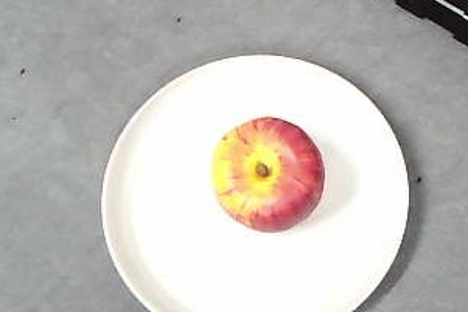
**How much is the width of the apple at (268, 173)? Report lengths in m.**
0.068 m.

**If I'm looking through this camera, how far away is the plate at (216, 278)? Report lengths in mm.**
454 mm.

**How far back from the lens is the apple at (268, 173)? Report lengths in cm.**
42.2 cm.

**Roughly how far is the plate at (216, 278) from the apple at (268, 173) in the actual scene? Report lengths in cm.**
8.1 cm.

